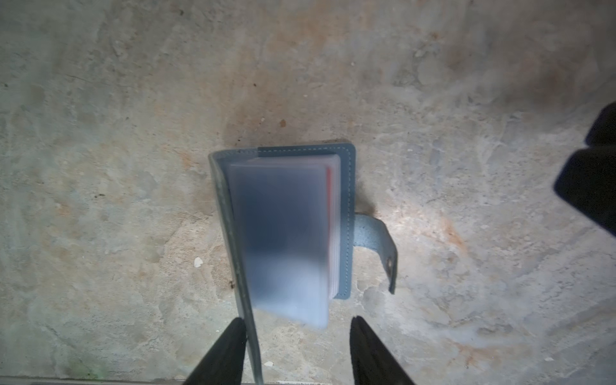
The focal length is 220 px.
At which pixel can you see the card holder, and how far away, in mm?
[346, 186], 134 mm

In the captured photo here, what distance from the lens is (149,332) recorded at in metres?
0.202

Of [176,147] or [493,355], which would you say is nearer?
[176,147]

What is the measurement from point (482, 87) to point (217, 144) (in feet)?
0.490

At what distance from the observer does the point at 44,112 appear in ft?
0.468

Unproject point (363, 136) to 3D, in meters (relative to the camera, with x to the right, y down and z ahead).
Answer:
(0.038, -0.037, 0.124)

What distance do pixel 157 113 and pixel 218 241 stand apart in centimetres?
8.8

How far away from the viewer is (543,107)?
0.109 m

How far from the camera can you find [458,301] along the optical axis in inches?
5.98

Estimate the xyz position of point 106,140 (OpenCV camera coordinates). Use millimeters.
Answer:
(-128, -41, 144)

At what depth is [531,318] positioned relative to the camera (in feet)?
0.490

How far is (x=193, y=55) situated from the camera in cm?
12.1

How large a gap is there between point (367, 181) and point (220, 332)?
6.79 inches

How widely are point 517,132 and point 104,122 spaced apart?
245mm

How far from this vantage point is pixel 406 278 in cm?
15.1

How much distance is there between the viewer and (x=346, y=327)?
0.172 metres

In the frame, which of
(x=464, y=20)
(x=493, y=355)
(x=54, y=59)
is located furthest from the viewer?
(x=493, y=355)

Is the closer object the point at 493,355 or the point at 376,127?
the point at 376,127
